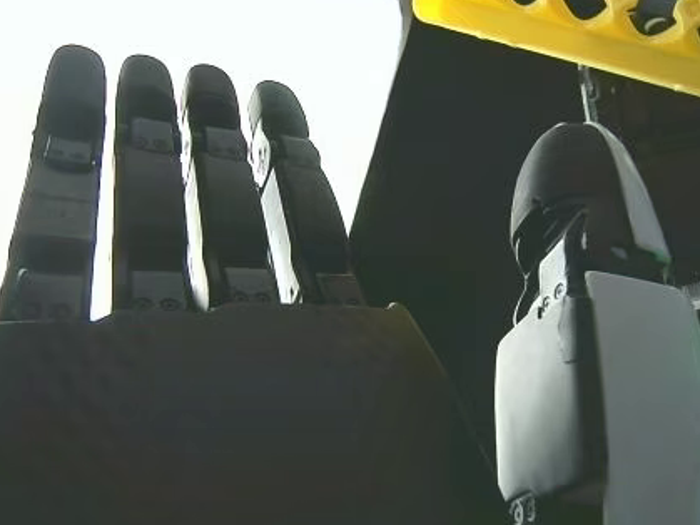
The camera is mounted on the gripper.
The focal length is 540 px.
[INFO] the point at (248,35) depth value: 446 mm.
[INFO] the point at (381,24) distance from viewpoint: 561 mm.
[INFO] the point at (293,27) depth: 477 mm.
